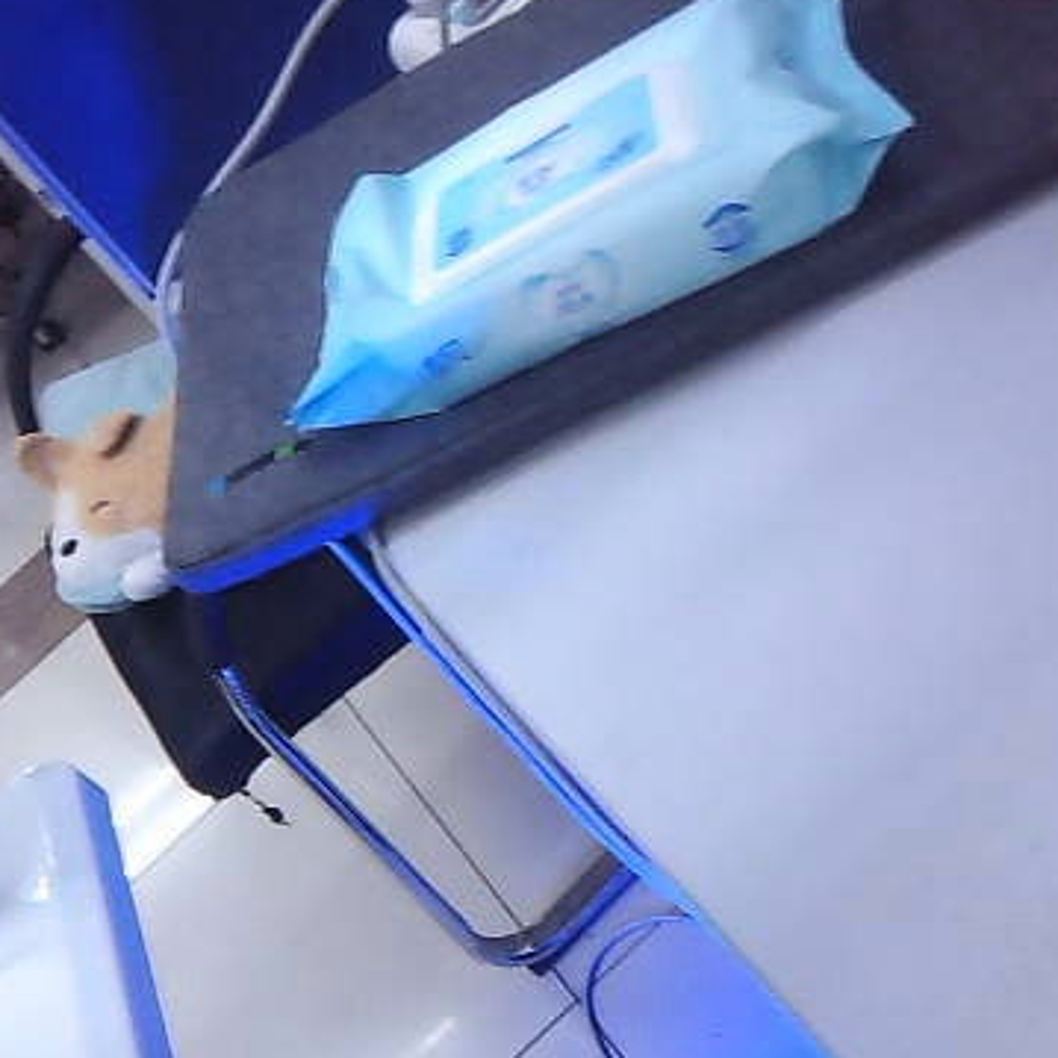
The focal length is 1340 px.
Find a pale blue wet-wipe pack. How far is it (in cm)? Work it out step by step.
Position in the image: (717, 139)
Edge pixels: (321, 348), (854, 62)
Size in pixels = √((854 − 321)² + (348 − 62)²) = 605 px
Actual size ≈ 20.8 cm
Distance = focal length × actual size ÷ size in pixels = 1340 × 20.8 ÷ 605 = 46.1 cm
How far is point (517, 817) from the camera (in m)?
1.46
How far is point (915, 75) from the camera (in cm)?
47.3
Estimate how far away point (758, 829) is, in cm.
36.0
